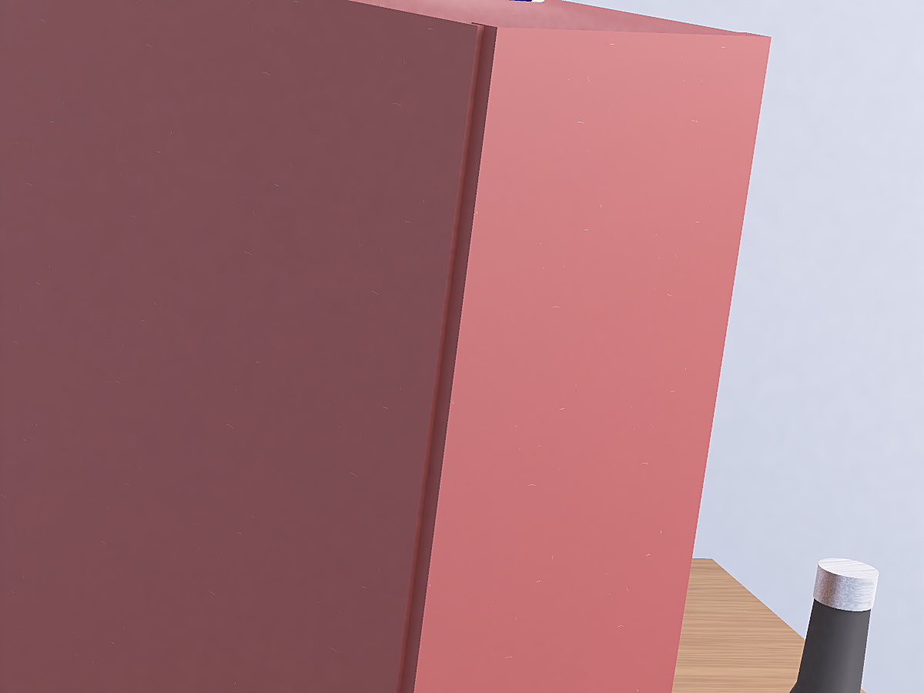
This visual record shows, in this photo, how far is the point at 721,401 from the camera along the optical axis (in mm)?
3957

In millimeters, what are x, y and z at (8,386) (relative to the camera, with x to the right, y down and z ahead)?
(-209, 18, 1040)

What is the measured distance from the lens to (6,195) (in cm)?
103.0

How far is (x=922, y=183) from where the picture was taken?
3.701m

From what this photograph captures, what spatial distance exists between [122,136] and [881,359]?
9.624 ft

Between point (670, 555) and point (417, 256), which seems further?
point (670, 555)

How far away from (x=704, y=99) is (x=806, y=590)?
306.0cm

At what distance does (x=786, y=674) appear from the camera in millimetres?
1842

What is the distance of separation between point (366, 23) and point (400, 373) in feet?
0.443

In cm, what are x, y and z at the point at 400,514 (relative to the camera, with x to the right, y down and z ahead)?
(-2.4, 6.5, 87.6)

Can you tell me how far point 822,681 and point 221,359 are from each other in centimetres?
36.8

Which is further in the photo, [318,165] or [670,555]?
[670,555]

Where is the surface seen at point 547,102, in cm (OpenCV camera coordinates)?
(3.3, -9.3, 85.8)

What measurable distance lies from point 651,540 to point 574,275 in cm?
14.6

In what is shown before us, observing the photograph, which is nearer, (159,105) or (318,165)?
(318,165)

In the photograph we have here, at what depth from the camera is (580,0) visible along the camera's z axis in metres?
4.025

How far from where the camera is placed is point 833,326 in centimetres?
382.0

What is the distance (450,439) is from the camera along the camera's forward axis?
0.864 meters

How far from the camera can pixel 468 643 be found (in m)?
0.902

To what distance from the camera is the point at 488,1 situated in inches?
37.97

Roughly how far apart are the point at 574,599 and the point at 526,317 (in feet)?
0.452
